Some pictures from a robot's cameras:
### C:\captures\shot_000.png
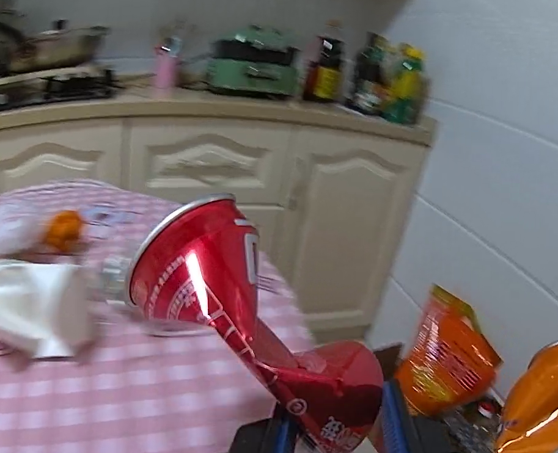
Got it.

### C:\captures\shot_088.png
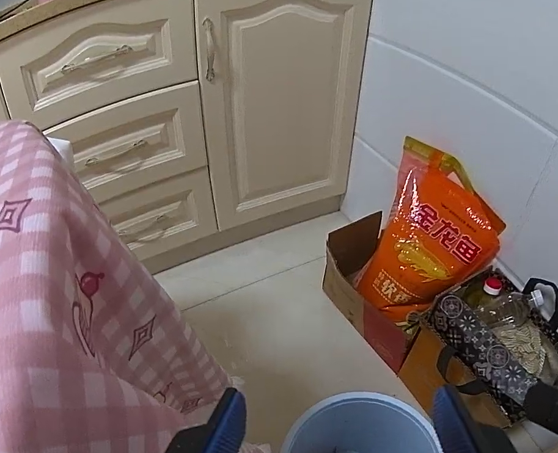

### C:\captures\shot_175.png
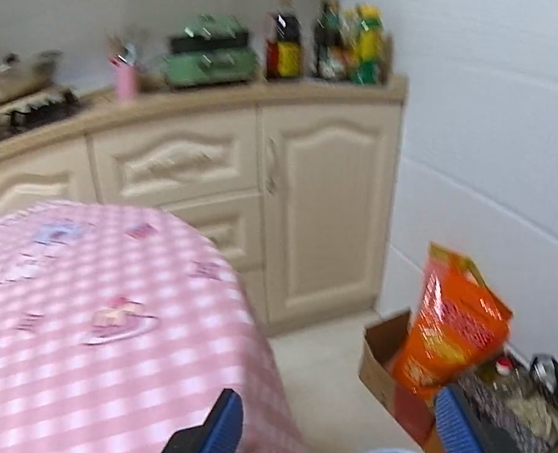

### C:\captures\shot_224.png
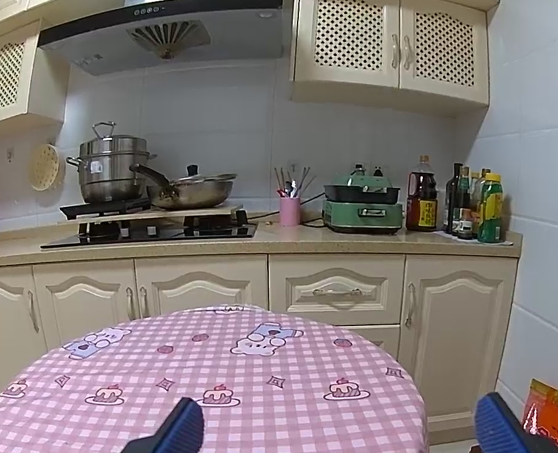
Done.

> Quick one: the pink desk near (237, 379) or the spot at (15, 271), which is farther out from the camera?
spot at (15, 271)
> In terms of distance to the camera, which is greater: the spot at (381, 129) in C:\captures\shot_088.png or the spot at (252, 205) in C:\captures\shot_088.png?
spot at (252, 205) in C:\captures\shot_088.png
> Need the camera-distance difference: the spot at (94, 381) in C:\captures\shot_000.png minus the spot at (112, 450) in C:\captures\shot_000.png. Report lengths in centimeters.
4.0
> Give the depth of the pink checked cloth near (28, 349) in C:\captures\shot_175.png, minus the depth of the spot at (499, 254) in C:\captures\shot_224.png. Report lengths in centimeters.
-85.1
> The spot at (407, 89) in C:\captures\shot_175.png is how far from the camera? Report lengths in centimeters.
97.6
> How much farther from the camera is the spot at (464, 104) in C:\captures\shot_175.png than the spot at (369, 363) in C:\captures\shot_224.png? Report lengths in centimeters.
30.1
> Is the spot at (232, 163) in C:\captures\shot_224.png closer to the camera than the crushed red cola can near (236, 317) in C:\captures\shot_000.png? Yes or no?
No.
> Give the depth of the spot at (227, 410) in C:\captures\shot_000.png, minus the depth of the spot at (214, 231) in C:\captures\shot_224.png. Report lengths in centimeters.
-107.5
